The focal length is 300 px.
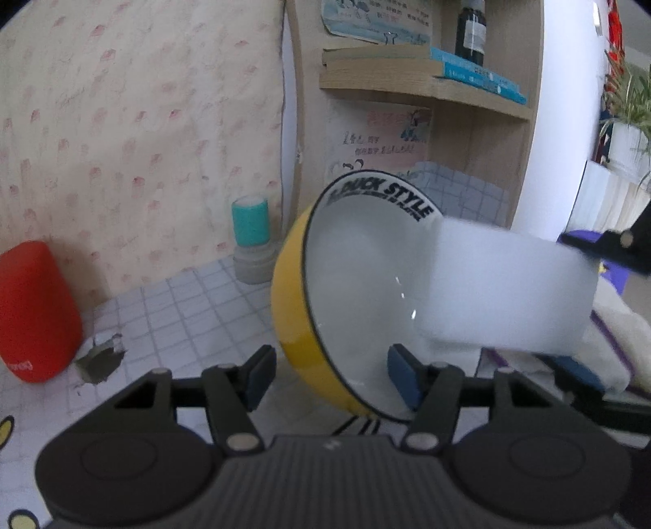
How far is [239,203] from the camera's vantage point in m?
0.210

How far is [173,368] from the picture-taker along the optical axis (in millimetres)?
161

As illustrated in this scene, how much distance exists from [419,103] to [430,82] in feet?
0.517

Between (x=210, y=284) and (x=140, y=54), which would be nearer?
(x=140, y=54)

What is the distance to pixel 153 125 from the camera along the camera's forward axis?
0.538 feet

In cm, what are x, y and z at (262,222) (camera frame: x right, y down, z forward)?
(-5.4, -4.2, 21.5)

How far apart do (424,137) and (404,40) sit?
4.44 inches

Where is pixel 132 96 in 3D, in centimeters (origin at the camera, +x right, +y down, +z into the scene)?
(-13.6, -12.2, 14.3)

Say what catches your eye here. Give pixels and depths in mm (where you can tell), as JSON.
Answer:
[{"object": "red cup", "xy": [32, 313]}, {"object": "yellow bowl", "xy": [293, 309]}, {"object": "white cloth", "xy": [610, 346]}, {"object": "teal-capped container", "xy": [250, 236], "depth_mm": 214}, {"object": "grid-patterned tablecloth", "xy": [183, 309], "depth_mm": 202}, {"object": "wooden shelf", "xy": [407, 85], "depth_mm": 147}]

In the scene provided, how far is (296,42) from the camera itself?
179 mm

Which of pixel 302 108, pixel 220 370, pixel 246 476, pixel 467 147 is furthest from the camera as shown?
pixel 467 147

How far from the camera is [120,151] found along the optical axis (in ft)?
0.518

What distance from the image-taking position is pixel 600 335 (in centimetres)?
15.1

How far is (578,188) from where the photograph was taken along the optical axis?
1.461 feet

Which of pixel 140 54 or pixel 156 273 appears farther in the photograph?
pixel 156 273

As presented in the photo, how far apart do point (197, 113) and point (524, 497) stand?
24.9cm

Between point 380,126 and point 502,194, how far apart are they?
141 mm

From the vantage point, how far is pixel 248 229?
0.212 meters
